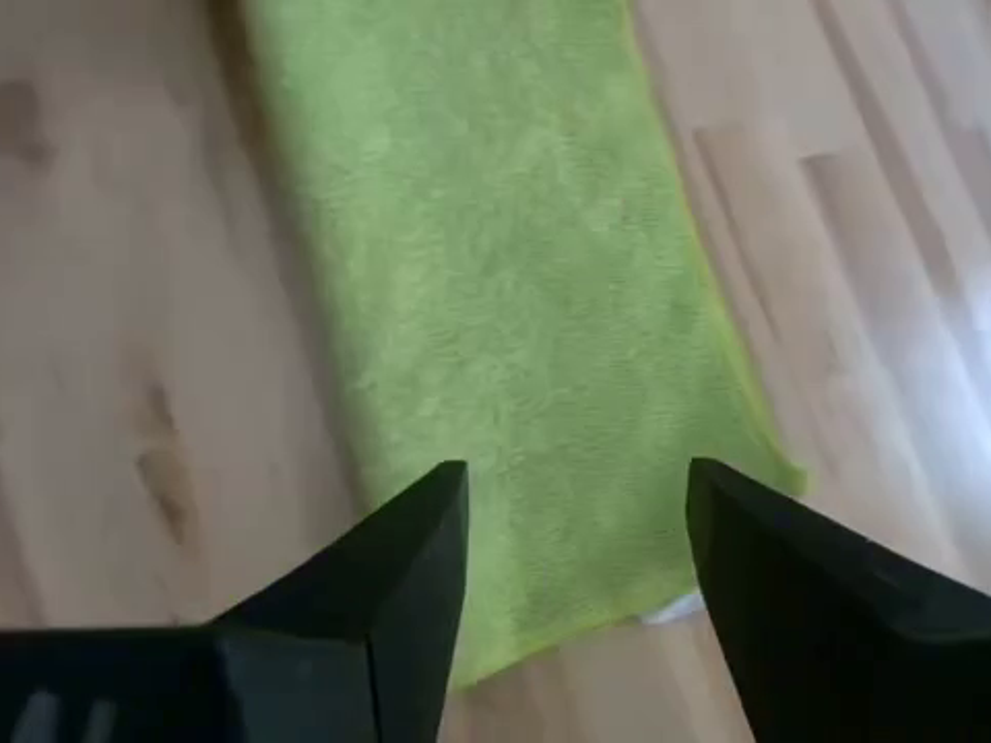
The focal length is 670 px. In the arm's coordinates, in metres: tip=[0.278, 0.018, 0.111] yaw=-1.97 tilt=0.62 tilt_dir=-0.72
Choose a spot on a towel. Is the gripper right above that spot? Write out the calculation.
Towel: at (535, 343)
Going straight down, the gripper lands at: (471, 507)
Gap right in the picture ≈ 0.023 m
Gap up in the picture ≈ 0.059 m
Picture right, in the arm's axes = (cos(yaw), sin(yaw)) = (cos(-1.97), sin(-1.97)) = (-0.389, -0.921)
Picture up, in the arm's axes = (-sin(yaw), cos(yaw)) = (0.921, -0.389)
Move = gap right × picture right + gap up × picture up = 0.023 × (-0.389, -0.921) + 0.059 × (0.921, -0.389) = (0.045, -0.044) m
Goal = tip + move = (0.278, 0.018) + (0.045, -0.044) = (0.323, -0.026) m
Length of the move = √(0.045² + (-0.044)²) = 0.063 m
Lined up (within 0.02 m)? 0.063 ≥ 0.02, so no
